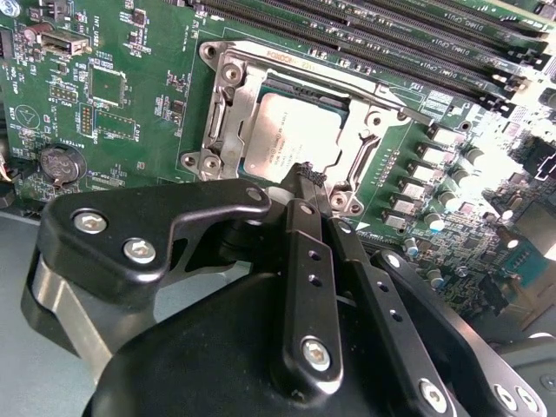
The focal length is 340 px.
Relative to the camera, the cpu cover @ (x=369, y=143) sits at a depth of 16.8 centimeters.
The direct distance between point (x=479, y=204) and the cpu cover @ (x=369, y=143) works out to 7.6 centimeters.
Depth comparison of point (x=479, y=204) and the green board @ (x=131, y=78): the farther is point (x=479, y=204).
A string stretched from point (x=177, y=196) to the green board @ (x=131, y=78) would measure 9.9 centimeters.
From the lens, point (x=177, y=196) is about 9.4 centimeters away.
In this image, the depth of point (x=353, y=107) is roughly 15.8 centimeters.
